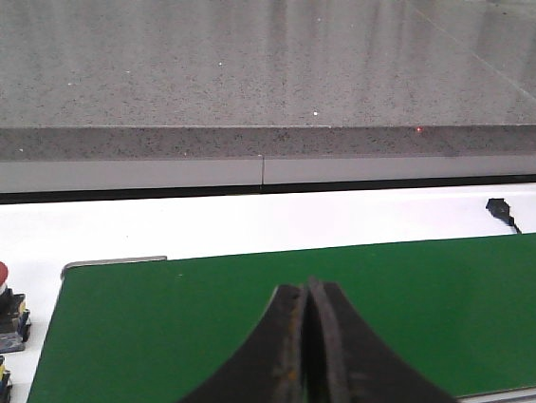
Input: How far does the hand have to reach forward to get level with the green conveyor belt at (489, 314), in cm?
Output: Estimated 21.8 centimeters.
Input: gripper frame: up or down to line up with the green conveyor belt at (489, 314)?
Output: Go down.
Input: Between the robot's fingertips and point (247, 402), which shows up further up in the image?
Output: The robot's fingertips are further up in the image.
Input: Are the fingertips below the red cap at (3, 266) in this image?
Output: Yes.
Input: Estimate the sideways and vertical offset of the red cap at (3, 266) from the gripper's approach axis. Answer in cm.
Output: Move the gripper 22.7 centimeters to the left and 9.6 centimeters down.
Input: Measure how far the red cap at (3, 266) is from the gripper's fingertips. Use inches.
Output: Something like 13.3 inches.
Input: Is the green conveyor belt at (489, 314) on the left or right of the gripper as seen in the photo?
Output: Hmm, right.
